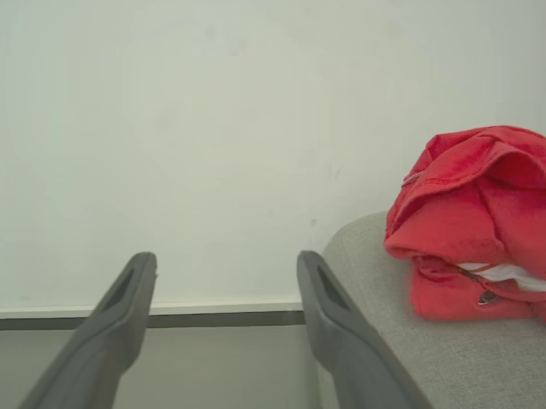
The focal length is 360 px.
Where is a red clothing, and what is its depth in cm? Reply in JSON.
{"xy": [528, 204], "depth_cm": 24.3}
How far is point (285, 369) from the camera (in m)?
0.702
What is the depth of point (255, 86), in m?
0.568
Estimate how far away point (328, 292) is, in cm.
9.6
